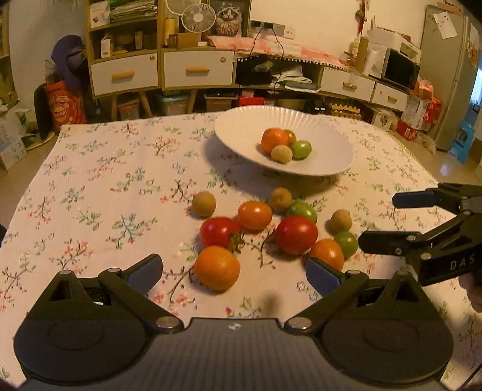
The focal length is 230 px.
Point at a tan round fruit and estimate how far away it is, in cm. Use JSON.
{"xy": [203, 205], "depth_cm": 22.6}
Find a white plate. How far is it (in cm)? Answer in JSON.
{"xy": [240, 128], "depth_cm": 33.8}
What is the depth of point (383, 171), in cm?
33.0
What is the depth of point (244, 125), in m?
0.347
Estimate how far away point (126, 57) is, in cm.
83.4
